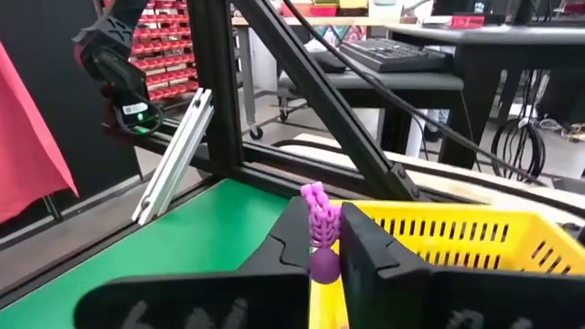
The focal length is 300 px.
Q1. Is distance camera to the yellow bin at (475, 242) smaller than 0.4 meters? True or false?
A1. True.

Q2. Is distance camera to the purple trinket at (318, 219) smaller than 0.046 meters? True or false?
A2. False.

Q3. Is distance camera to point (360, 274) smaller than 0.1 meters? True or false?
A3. True.

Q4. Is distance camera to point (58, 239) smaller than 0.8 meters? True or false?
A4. False.

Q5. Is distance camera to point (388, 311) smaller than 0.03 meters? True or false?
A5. False.

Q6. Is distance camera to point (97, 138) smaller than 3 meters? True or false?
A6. True.

